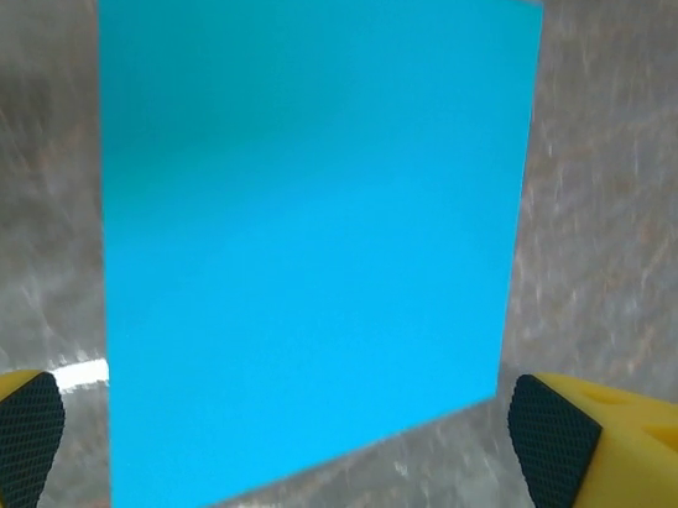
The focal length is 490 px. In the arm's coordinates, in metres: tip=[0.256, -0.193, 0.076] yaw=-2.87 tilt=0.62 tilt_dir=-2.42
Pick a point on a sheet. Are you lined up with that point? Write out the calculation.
Sheet: pixel (311, 224)
Going straight down, the gripper lands at: (169, 292)
Offset right in the picture ≈ 0.052 m
Offset up in the picture ≈ 0.015 m
Picture right, in the arm's axes = (cos(yaw), sin(yaw)) = (cos(-2.87), sin(-2.87)) = (-0.963, -0.268)
Picture up, in the arm's axes = (-sin(yaw), cos(yaw)) = (0.268, -0.963)
Move = offset right × picture right + offset up × picture up = 0.052 × (-0.963, -0.268) + 0.015 × (0.268, -0.963) = (-0.046, -0.028) m
Target = tip + move = (0.256, -0.193) + (-0.046, -0.028) = (0.210, -0.221) m
Distance to move = √((-0.046)² + (-0.028)²) = 0.054 m
Lined up (within 0.02 m)? 0.054 ≥ 0.02, so no
